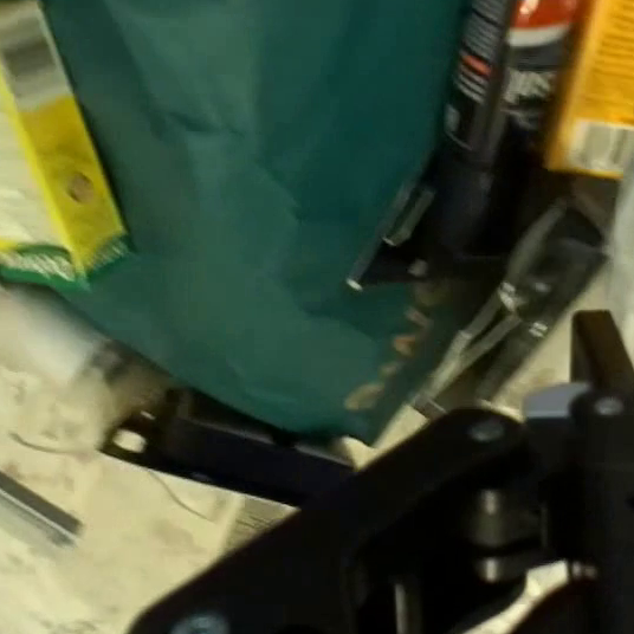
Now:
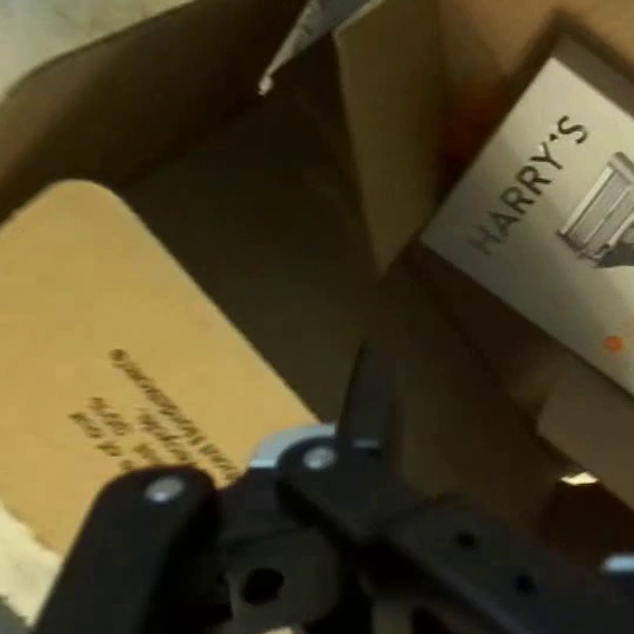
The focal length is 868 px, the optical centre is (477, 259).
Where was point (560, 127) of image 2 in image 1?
out of view
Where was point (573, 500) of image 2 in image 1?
out of view
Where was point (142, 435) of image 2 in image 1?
out of view
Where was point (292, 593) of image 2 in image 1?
on the gripper
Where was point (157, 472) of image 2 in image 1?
on the gripper
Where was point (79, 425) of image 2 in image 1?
out of view
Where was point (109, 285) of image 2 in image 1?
out of view
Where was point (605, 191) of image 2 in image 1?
out of view
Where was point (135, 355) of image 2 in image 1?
out of view
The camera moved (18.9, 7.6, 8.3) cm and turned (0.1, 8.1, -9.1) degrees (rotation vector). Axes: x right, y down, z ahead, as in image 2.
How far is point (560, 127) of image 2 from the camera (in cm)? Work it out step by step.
Match in image 1: out of view, so can't triangulate
Depth ~ 36.4 cm
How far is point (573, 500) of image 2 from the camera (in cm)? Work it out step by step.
Match in image 1: out of view, so can't triangulate
Depth ~ 46.4 cm
